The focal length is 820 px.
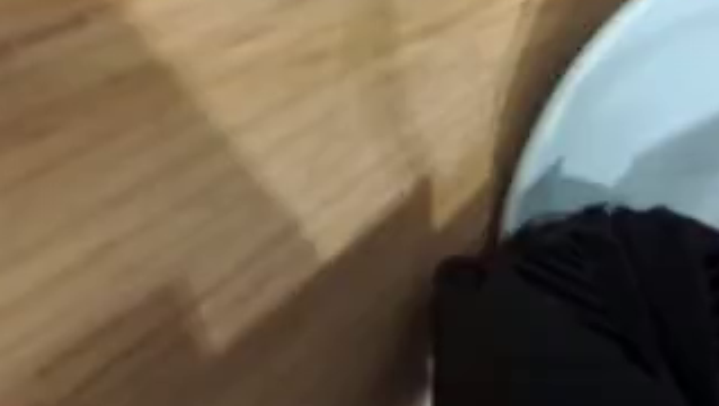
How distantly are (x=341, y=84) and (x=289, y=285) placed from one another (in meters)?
0.03

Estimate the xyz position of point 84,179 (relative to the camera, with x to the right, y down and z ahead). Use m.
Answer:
(-0.029, -0.003, 0.089)

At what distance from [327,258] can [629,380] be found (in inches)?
2.14

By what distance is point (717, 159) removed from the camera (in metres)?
0.21

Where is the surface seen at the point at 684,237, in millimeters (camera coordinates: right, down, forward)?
(69, 7, 171)

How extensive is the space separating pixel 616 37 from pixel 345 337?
91mm

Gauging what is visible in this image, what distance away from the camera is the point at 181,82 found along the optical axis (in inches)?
3.81

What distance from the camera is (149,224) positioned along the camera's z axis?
0.323 ft

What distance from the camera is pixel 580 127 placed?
18.1 cm

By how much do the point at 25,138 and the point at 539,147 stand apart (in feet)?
0.40

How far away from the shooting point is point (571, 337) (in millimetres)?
144

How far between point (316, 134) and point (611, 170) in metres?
0.10

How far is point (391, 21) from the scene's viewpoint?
0.13 m

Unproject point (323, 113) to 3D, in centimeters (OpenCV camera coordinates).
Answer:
(-0.5, -1.3, 12.0)

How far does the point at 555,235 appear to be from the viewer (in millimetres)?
172

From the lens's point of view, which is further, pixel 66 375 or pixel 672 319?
pixel 672 319

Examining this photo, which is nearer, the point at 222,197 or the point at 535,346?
the point at 222,197

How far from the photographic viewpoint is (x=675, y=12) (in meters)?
0.18

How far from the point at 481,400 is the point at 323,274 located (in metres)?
0.03

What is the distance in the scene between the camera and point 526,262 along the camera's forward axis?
16.3 cm

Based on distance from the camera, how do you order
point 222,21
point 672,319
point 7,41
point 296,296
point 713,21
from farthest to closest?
point 713,21, point 672,319, point 296,296, point 222,21, point 7,41

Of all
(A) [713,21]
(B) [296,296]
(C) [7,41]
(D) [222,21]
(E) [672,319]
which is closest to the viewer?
(C) [7,41]

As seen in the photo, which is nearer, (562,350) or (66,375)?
(66,375)
